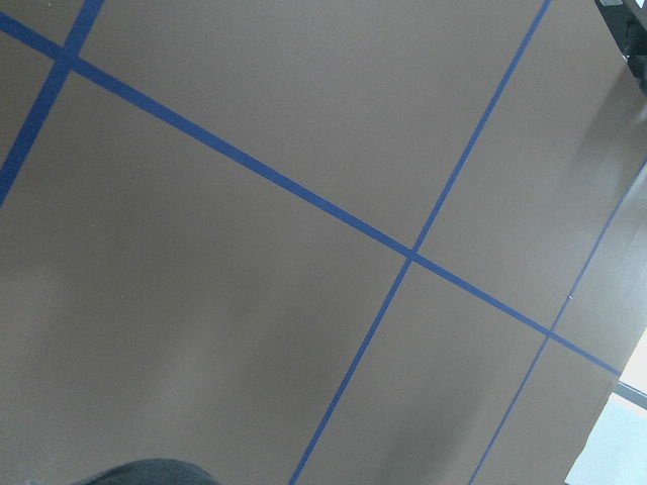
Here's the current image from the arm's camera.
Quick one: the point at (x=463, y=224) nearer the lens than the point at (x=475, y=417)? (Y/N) Y
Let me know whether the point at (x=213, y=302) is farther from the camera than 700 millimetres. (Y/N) N
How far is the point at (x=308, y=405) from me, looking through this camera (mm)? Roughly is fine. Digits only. 536
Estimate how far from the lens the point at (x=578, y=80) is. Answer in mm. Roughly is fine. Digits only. 633
